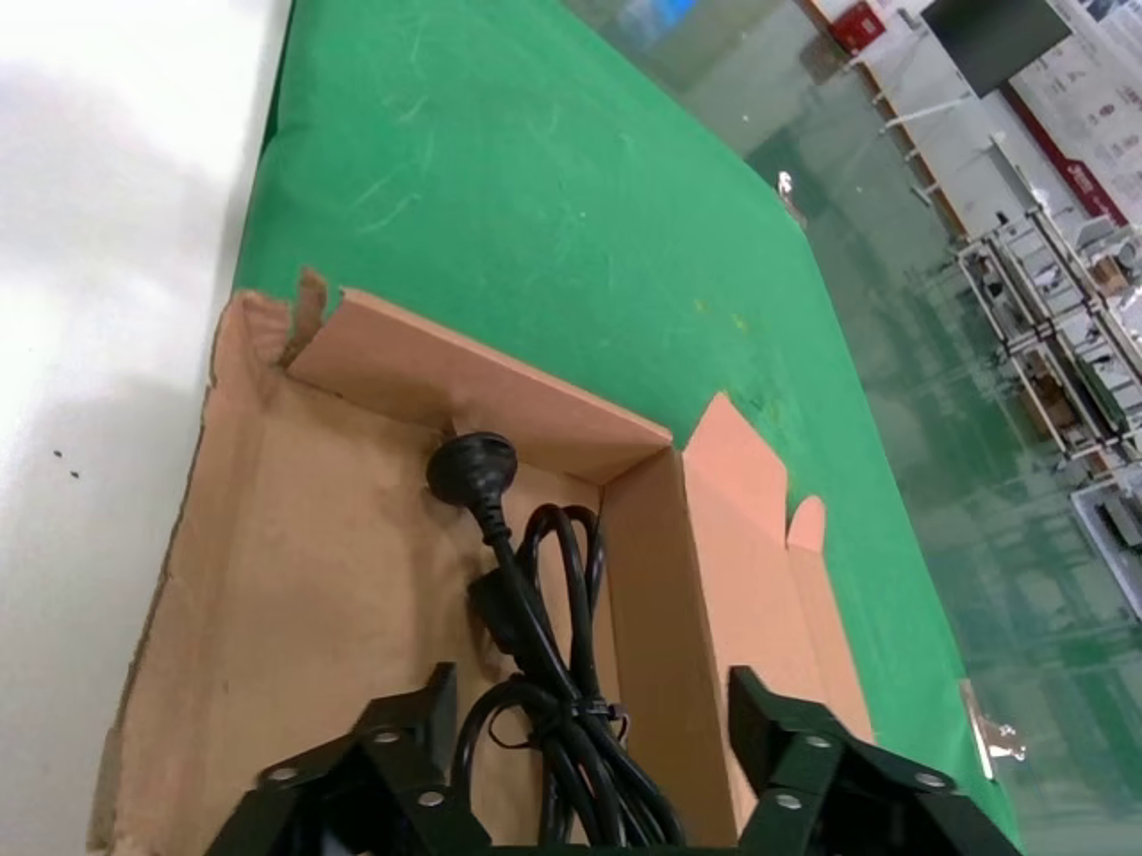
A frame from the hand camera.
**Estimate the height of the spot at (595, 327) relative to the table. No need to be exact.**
0 inches

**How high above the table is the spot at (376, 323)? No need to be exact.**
2 inches

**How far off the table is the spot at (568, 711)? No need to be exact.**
2 inches

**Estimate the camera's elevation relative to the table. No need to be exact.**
10 inches

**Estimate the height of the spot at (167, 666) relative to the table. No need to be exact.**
2 inches

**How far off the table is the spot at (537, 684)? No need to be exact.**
2 inches

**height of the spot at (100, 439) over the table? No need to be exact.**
0 inches

